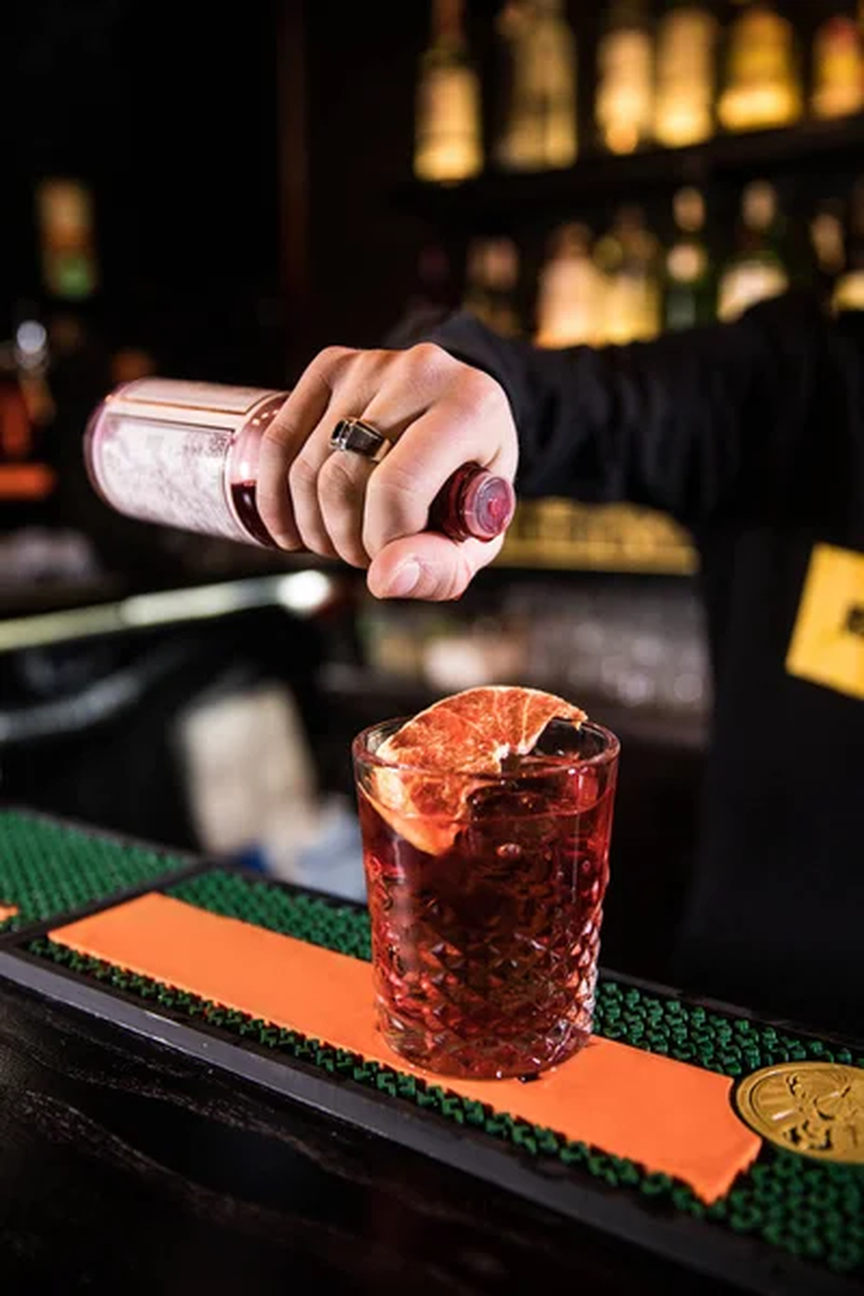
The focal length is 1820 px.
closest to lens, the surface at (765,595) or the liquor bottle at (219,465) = the liquor bottle at (219,465)
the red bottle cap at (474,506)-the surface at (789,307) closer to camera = the red bottle cap at (474,506)
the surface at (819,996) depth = 47 inches
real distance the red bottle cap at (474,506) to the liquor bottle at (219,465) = 6 inches
